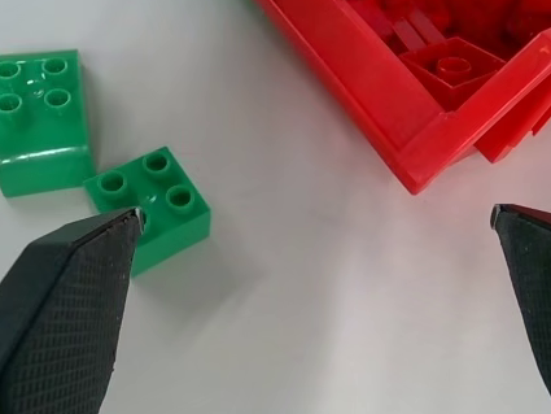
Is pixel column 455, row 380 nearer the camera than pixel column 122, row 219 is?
Nope

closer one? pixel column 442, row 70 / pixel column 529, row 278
Pixel column 529, row 278

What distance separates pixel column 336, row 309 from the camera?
About 18.7 centimeters

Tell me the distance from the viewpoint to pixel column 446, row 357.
About 18.3 centimeters

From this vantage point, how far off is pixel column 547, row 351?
About 8.2 centimeters

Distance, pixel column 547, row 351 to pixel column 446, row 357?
About 10.8 centimeters

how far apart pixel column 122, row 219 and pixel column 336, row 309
About 11.0 centimeters

